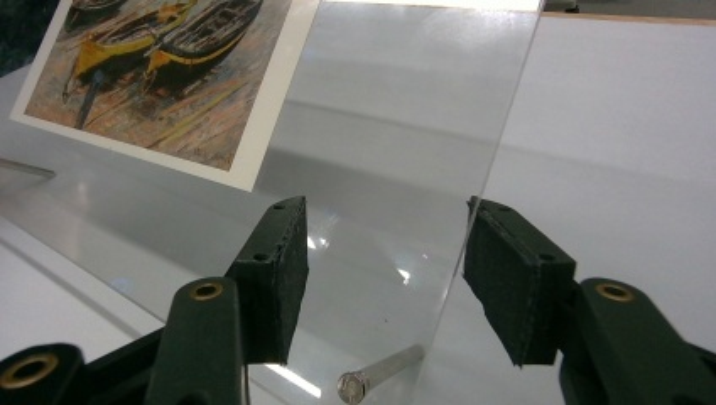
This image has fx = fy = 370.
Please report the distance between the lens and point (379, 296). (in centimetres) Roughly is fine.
approximately 17 cm

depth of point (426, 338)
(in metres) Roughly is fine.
approximately 0.16 m

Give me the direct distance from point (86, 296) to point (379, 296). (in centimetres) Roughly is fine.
approximately 16 cm

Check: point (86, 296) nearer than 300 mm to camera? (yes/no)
yes

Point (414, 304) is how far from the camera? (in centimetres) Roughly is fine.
approximately 17 cm

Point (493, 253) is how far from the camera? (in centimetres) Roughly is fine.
approximately 9 cm

